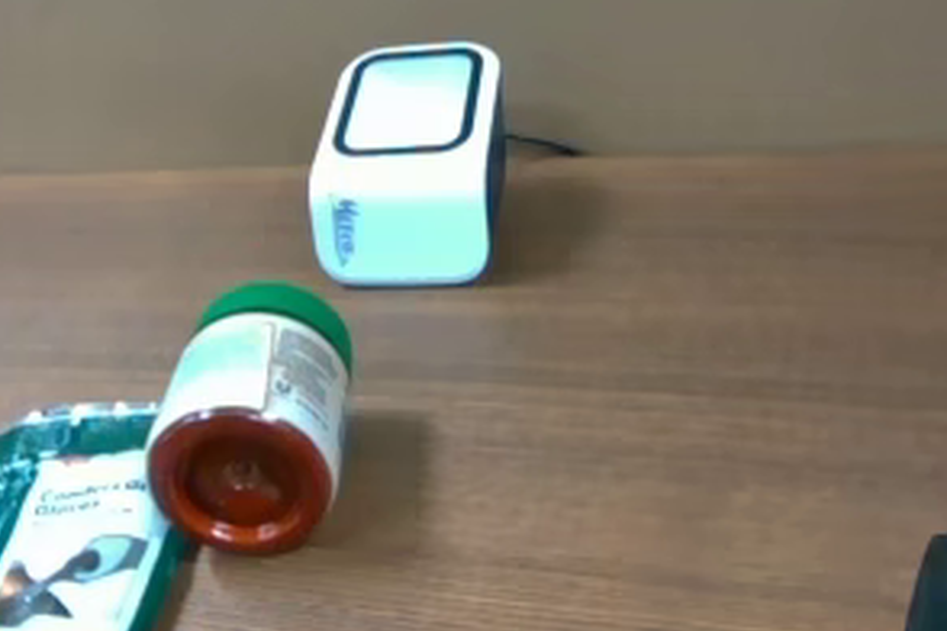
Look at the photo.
the bottle located at (246, 433) depth from viewpoint (centimetres): 34
the bottle located at (246, 433) width, estimated (centimetres): 6
the green packet located at (40, 545) range from camera (centimetres): 36
